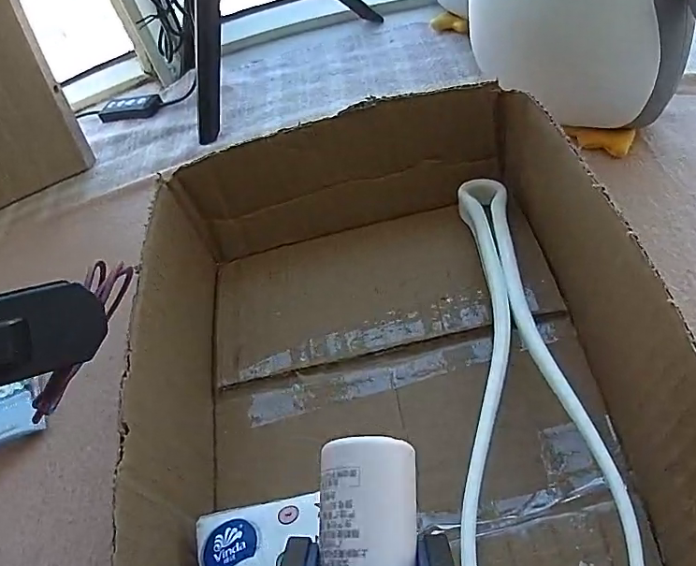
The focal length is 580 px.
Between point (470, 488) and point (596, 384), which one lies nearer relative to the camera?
point (470, 488)

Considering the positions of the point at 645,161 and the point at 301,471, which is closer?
the point at 301,471

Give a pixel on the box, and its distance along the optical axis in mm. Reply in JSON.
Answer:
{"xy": [162, 430], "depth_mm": 194}

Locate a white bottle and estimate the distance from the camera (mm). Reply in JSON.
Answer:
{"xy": [368, 552], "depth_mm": 99}

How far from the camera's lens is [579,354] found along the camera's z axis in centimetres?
21.7

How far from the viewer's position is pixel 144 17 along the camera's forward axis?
17.66 inches

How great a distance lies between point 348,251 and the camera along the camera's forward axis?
282 mm

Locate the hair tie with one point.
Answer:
(110, 281)

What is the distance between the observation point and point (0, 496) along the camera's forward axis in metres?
0.246

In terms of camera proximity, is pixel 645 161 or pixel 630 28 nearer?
pixel 630 28

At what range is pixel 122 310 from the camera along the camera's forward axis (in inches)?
12.11

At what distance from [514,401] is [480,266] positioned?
7.0 cm

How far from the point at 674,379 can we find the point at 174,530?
0.548ft

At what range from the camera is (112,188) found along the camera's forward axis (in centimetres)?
40.4

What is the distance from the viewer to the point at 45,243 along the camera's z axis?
1.256 feet

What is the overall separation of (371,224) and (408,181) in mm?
29

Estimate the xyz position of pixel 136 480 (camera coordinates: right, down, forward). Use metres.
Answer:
(-0.067, 0.060, 0.166)

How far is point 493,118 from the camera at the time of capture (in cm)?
25.9

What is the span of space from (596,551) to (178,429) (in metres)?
0.155

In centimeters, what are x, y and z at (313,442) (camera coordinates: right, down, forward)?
(-1.3, 6.2, 21.9)

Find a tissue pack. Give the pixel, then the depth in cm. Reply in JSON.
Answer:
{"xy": [241, 552], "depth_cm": 16.1}

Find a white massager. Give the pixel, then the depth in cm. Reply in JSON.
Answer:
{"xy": [487, 411], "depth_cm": 19.9}
